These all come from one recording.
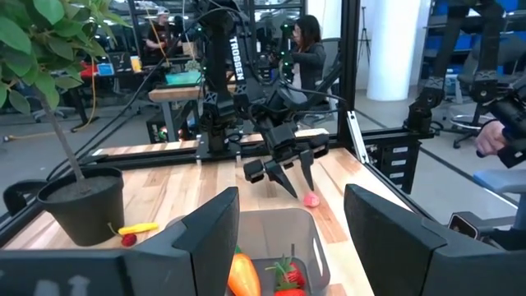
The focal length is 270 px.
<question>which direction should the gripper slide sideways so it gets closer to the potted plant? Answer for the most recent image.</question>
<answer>left</answer>
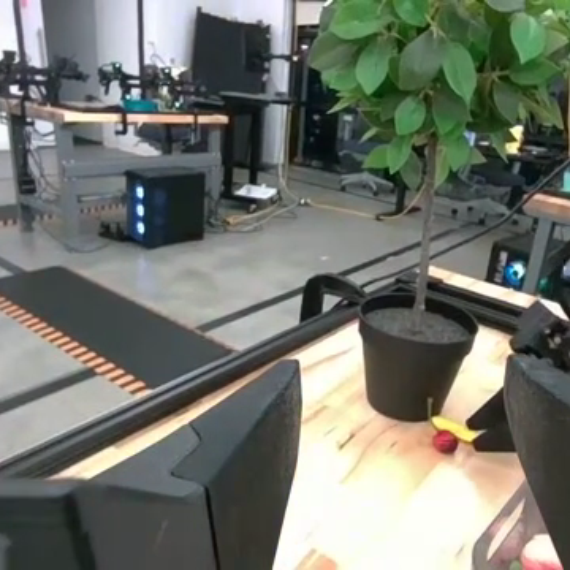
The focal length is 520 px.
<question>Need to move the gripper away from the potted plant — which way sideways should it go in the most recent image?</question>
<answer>left</answer>
